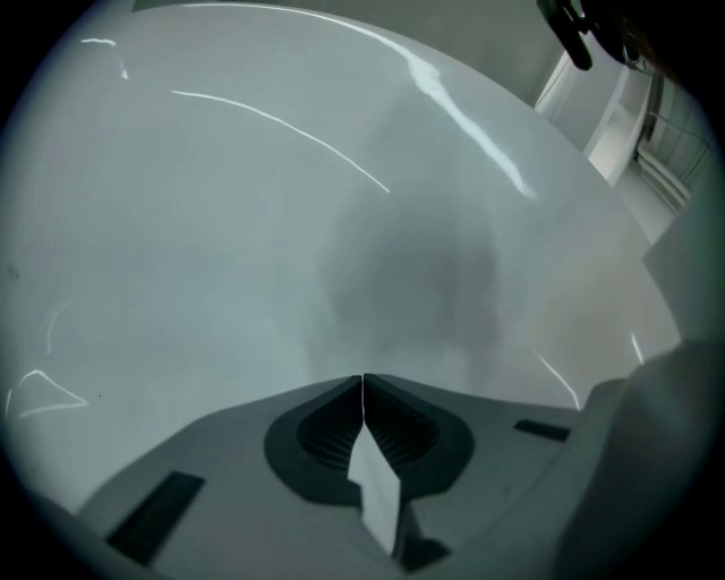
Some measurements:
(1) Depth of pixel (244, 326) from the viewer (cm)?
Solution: 14.9
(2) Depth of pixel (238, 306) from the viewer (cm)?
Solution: 14.9
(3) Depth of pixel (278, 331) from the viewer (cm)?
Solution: 15.2
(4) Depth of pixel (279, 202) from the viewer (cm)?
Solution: 13.9
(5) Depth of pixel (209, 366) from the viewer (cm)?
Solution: 14.1
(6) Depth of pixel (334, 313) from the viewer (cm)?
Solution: 14.9
